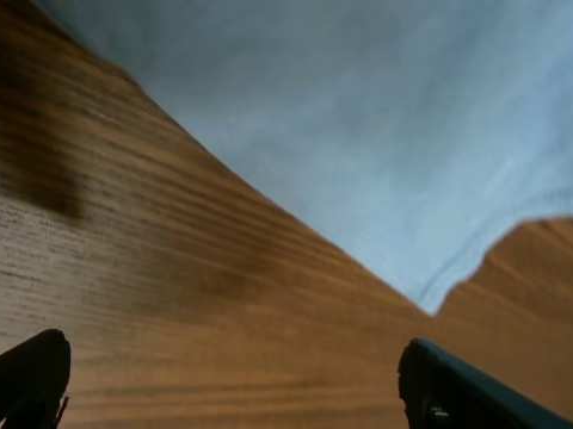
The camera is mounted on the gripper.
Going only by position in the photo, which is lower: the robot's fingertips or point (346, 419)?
point (346, 419)
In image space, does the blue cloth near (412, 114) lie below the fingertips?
no
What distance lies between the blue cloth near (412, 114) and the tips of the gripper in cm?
approx. 9.5 centimeters
